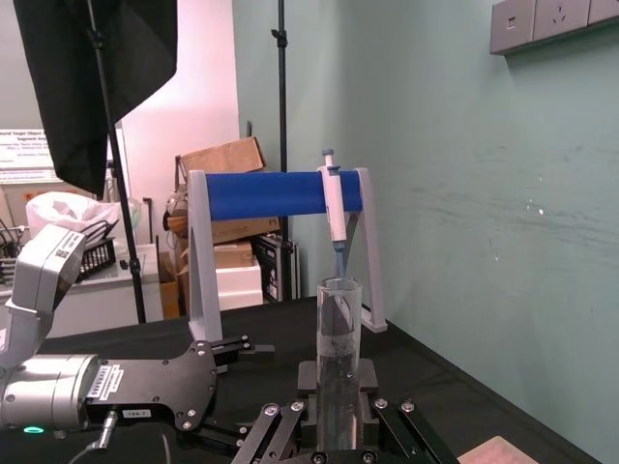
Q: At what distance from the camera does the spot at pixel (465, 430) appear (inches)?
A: Maybe 16.6 inches.
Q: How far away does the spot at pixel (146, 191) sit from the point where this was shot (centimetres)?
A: About 252.5 centimetres from the camera.
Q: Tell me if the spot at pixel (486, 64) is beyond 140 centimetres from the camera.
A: No.
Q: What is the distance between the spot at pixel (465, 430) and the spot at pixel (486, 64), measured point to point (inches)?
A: 27.3 inches or so.
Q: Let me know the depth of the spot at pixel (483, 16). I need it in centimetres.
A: The depth is 76.7 centimetres.
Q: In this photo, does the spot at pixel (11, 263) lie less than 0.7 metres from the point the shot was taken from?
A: No.
